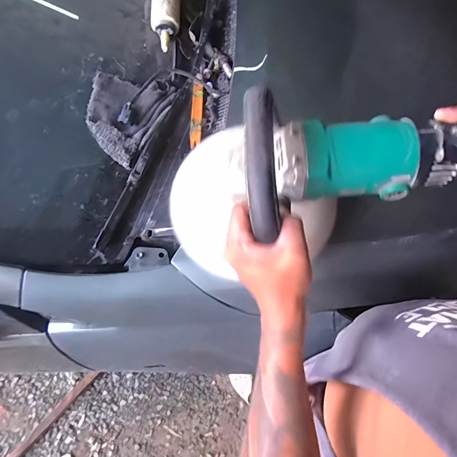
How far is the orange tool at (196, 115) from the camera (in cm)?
56.5
